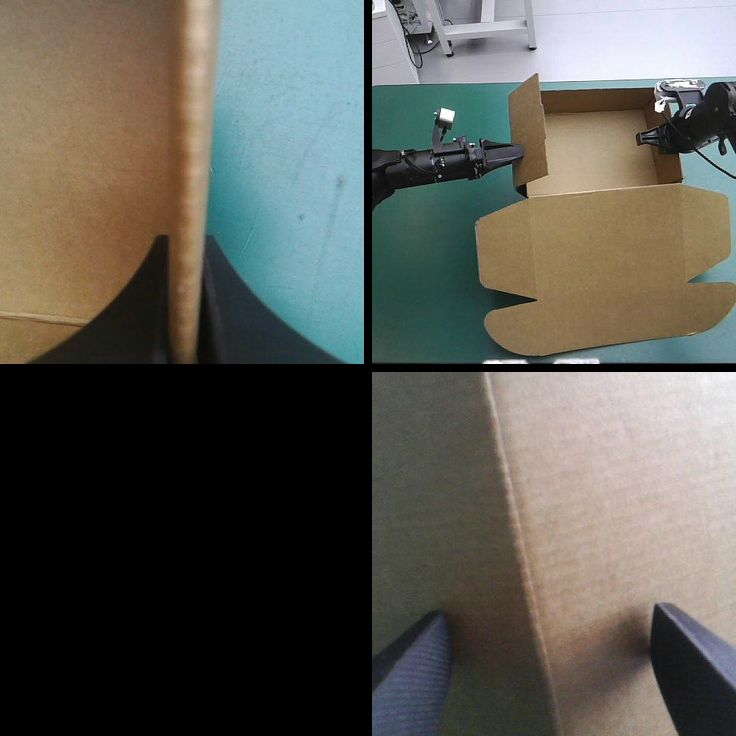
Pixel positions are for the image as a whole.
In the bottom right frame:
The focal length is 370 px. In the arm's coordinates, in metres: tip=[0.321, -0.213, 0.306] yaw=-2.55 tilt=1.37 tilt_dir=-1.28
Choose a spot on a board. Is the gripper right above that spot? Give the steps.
Board: pixel (610, 509)
Where the gripper would land: (550, 634)
Gap right in the image ≈ -0.018 m, after correcting for the viewing angle (in raw pixels, the point is right of the landing spot)
Gap up in the image ≈ 0.022 m
Image right, in the arm's axes = (cos(yaw), sin(yaw)) = (cos(-2.55), sin(-2.55)) = (-0.830, -0.558)
Image up, in the arm's axes = (-sin(yaw), cos(yaw)) = (0.558, -0.830)
Move = gap right · image right + gap up · image up = -0.018 · (-0.830, -0.558) + 0.022 · (0.558, -0.830) = (0.027, -0.008) m
Goal = tip + move = (0.321, -0.213) + (0.027, -0.008) = (0.348, -0.221) m
Length of the move = √(0.027² + (-0.008)²) = 0.028 m
Lined up (within 0.02 m)? 0.028 ≥ 0.02, so no
